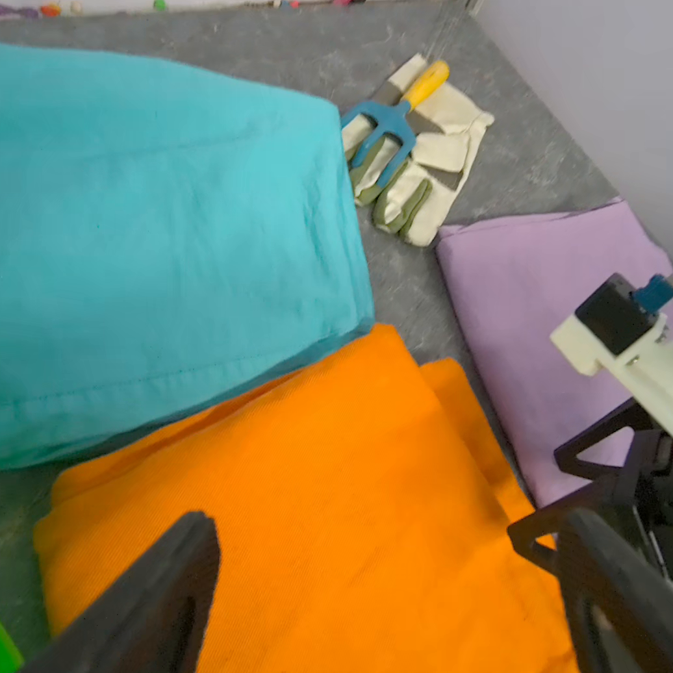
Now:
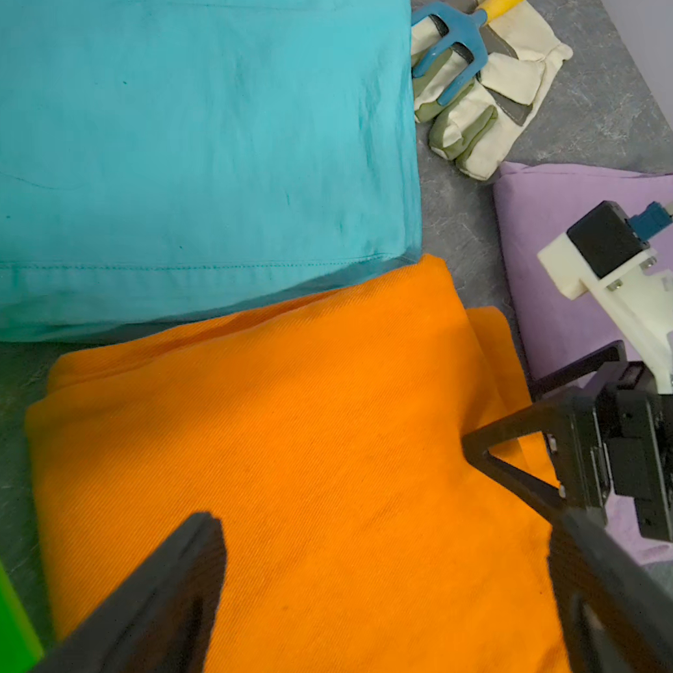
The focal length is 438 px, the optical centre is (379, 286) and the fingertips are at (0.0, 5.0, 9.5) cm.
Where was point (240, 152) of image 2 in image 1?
[203, 266]
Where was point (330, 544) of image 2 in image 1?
[319, 606]
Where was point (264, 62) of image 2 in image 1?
[216, 187]
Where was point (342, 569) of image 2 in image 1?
[333, 627]
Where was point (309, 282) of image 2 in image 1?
[275, 366]
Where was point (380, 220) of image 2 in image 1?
[332, 301]
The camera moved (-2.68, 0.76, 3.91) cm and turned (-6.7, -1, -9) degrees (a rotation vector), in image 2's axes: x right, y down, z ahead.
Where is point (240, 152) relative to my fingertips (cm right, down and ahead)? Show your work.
Same point in image 1: (203, 266)
Lens distortion: small, but non-square pixels can throw off triangulation
Depth ≈ 25.7 cm
Right of the camera ≈ -8.2 cm
Down from the camera ≈ -7.3 cm
Offset = (right, down, depth) - fingertips = (-8.2, -7.3, 25.7) - (0.0, 5.0, 9.5) = (-8.2, -12.3, 16.2) cm
Is that point where the fingertips would close? no
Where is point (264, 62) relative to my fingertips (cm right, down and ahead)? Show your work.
Same point in image 1: (216, 187)
Lens distortion: small, but non-square pixels can throw off triangulation
Depth ≈ 27.3 cm
Right of the camera ≈ -7.2 cm
Down from the camera ≈ -13.1 cm
Offset = (right, down, depth) - fingertips = (-7.2, -13.1, 27.3) - (0.0, 5.0, 9.5) = (-7.2, -18.1, 17.8) cm
Is that point where the fingertips would close? no
